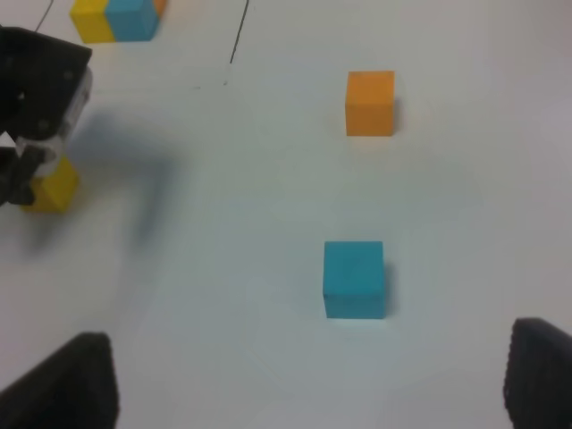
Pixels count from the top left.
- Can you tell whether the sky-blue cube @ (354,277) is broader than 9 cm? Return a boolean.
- false
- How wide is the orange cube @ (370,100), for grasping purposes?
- 3.9 cm
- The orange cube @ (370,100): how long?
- 5.5 cm
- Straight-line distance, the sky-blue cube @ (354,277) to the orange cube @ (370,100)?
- 17.1 cm
